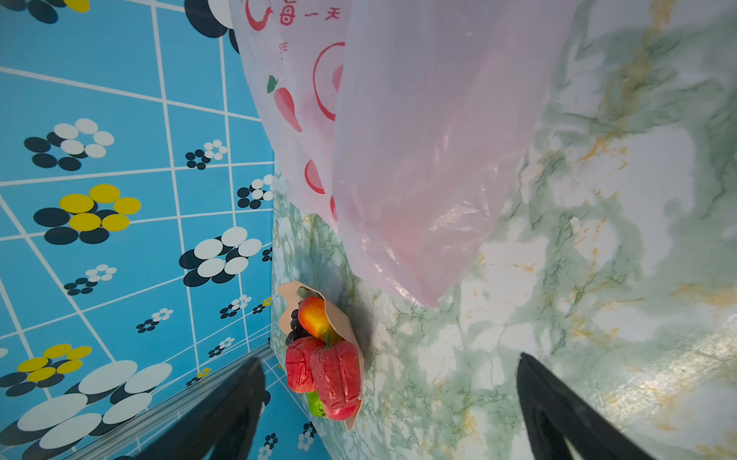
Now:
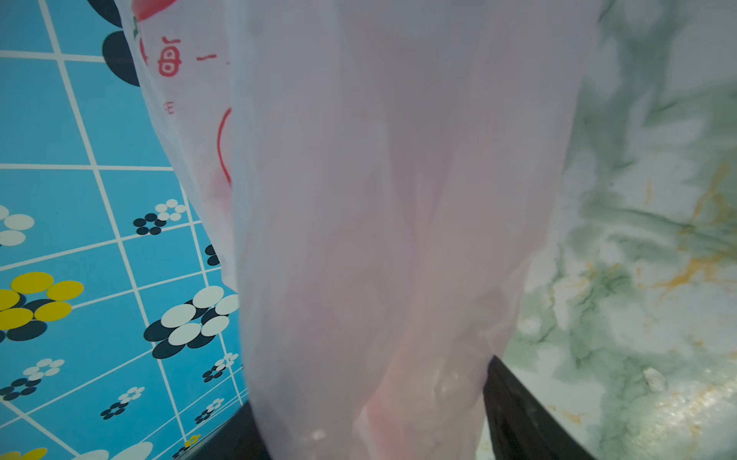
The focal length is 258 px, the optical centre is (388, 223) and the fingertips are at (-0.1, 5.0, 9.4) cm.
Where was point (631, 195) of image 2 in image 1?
[567, 104]
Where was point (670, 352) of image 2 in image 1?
[584, 203]
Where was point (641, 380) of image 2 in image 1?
[568, 227]
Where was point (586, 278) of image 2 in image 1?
[541, 164]
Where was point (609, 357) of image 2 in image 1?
[551, 216]
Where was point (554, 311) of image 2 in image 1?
[521, 192]
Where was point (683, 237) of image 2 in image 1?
[592, 127]
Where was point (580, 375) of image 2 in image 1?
[534, 235]
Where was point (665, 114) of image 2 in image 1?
[585, 52]
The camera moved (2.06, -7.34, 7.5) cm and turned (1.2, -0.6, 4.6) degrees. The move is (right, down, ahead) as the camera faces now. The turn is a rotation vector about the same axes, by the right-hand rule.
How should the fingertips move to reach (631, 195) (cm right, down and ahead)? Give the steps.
Same point in image 1: (567, 104)
Lens distortion: small, but non-square pixels can throw off triangulation
Estimated depth ≈ 10.5 cm
Right of the camera = (x - centre x) · depth / focal length = (631 - 388) · 10.5 / 258 = 9.9 cm
Down from the camera = (y - centre y) · depth / focal length = (195 - 223) · 10.5 / 258 = -1.1 cm
Offset = (right, down, depth) - fingertips = (9.9, -1.1, 10.5) - (-0.1, 5.0, 9.4) = (10.0, -6.1, 1.1) cm
Between the fingers? no
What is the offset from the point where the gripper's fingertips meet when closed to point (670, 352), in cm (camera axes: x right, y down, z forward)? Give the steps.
Same point in image 1: (584, 203)
Lens distortion: small
Without the rotation = (584, 203) rotated by (-1.2, 0.6, -4.6) degrees = (586, 192)
Disparity in y = 192 - 352 = -160 px
Pixels from centre = 192 - 223 = -31 px
Depth = (focal length · move down - pixels from centre · move ahead) / disparity = (258 · (-7.34) - (-31) · 7.5) / (-160) = (-1893.72 - (-232.5)) / (-160) = -1661.22 / (-160) = 10.4 cm
Right of the camera ≈ 11.4 cm
Down from the camera ≈ 4.9 cm
Offset = (right, down, depth) - fingertips = (11.4, 4.9, 10.4) - (-0.1, 5.0, 9.4) = (11.5, -0.1, 1.0) cm
Between the fingers? no
